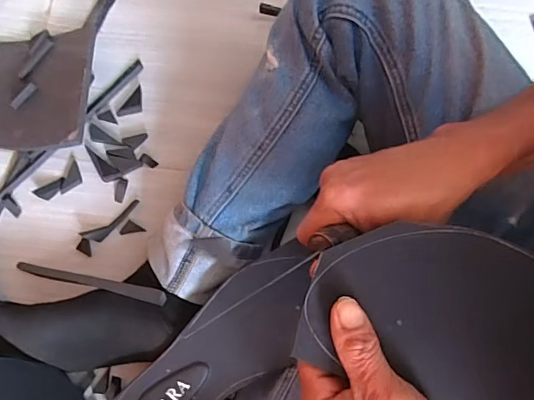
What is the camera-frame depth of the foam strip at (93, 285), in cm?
48.4
